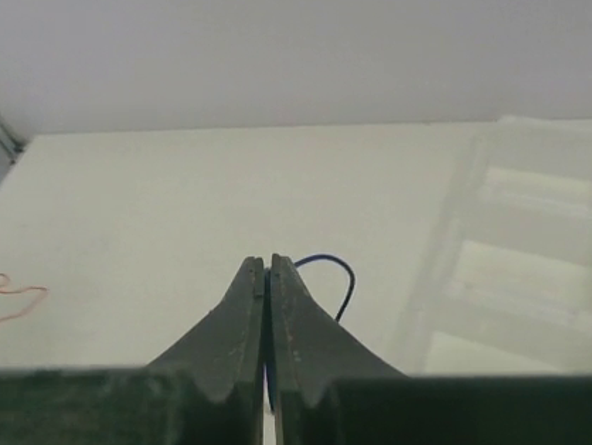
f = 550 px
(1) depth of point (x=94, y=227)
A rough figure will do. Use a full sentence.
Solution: The z-distance from the camera to point (x=94, y=227) is 80 cm.
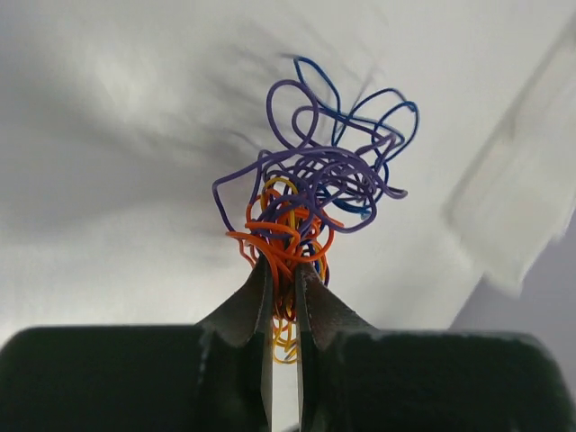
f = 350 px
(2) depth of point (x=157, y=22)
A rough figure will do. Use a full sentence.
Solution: The z-distance from the camera to point (x=157, y=22) is 11 cm.
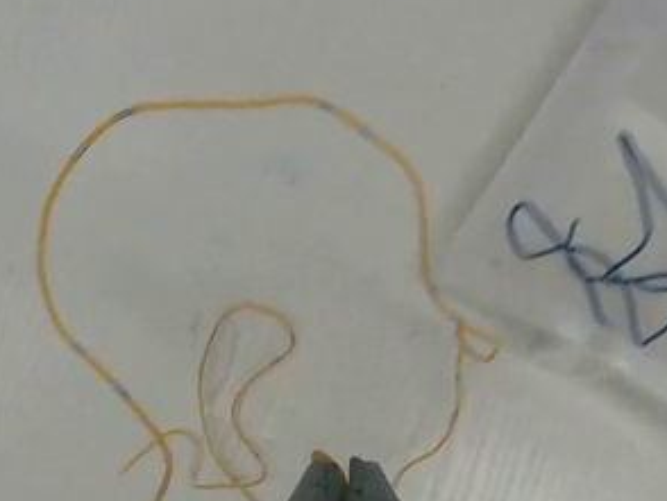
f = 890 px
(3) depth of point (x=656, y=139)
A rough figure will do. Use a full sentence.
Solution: The z-distance from the camera to point (x=656, y=139) is 36 cm.
